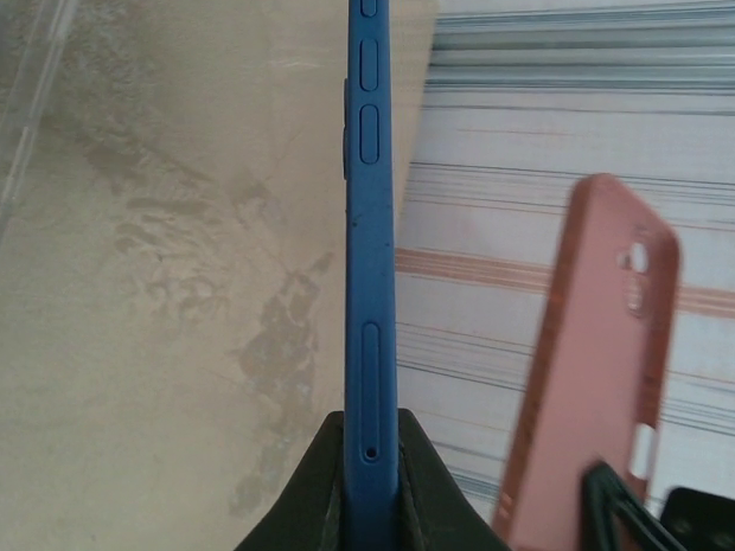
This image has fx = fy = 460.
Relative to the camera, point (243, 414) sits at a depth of 25.1 cm.
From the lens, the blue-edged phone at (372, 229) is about 7.6 cm away.
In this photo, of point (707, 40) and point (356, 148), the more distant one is point (707, 40).
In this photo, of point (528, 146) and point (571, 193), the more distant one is point (528, 146).
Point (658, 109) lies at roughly 48.4 cm from the camera.
